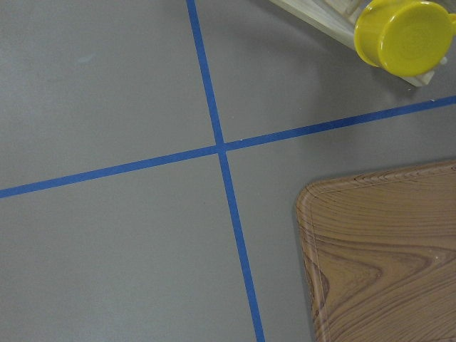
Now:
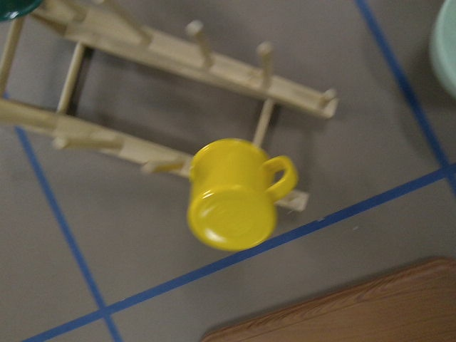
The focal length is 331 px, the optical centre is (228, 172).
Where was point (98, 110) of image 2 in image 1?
out of view
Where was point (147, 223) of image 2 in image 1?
[280, 74]
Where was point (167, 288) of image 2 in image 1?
[285, 136]
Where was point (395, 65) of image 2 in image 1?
out of view
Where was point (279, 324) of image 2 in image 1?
[383, 179]
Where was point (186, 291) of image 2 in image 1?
[301, 142]
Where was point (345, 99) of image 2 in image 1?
out of view
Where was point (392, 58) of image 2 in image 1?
out of view
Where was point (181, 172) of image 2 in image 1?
[342, 21]
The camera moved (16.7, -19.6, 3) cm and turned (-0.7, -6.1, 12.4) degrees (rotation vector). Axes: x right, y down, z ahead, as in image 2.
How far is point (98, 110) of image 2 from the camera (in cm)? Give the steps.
Match in image 1: out of view, so can't triangulate
Depth: about 36.6 cm
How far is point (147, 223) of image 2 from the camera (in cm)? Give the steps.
Match in image 1: (280, 74)
Lens distortion: small
Corrected for the turn = (280, 74) rotated by (0.7, 6.1, -12.4) degrees = (293, 55)
Shift in y = 55 - 223 = -168 px
Pixels from centre = 55 - 172 = -117 px
Depth = (focal length * move down - pixels from centre * move ahead) / shift = (331 * (-19.6) - (-117) * 3) / (-168) = (-6487.6 - (-351)) / (-168) = -6136.6 / (-168) = 36.5 cm
